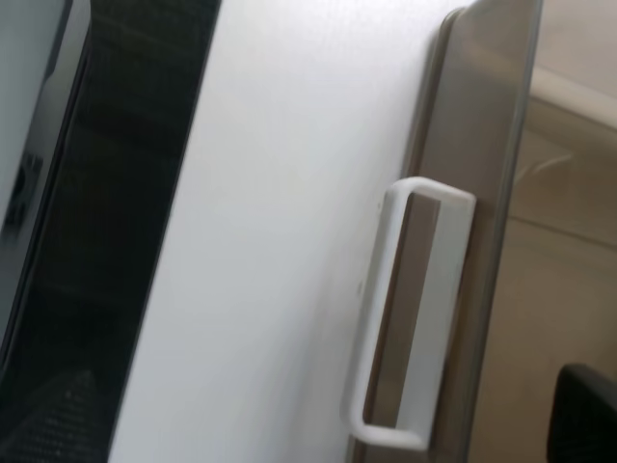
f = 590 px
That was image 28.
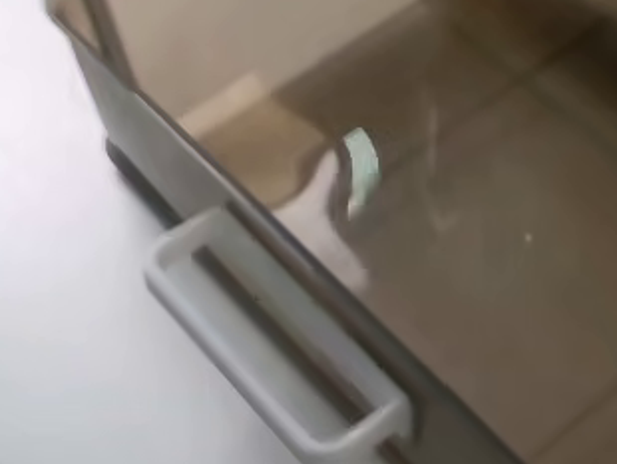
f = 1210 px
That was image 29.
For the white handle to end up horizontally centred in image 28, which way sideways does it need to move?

left

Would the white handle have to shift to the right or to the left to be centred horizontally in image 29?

right

